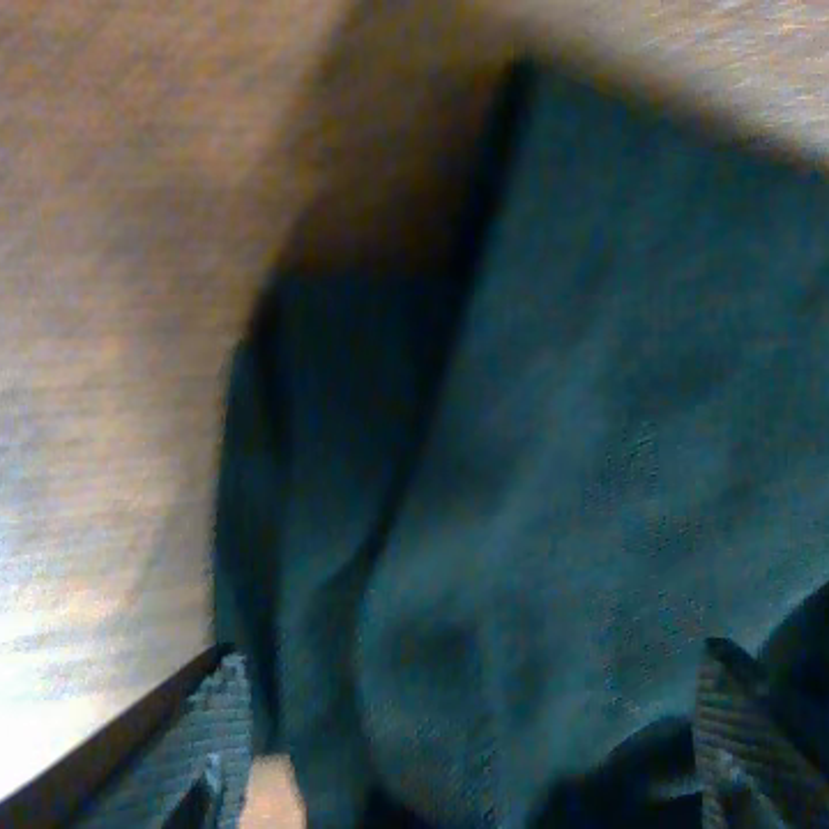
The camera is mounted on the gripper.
Query: teleop check: sideways distance from claw to the garment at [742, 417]?
(A) right by 4.8 cm
(B) left by 4.8 cm
Result: A
Query: What's the remaining forward stroke to the garment?
(A) 4.9 cm
(B) 8.5 cm
Result: A
Query: In the gripper's own frame, where vertically is the garment compared with the gripper's line of pointing?
Result: up by 1.3 cm
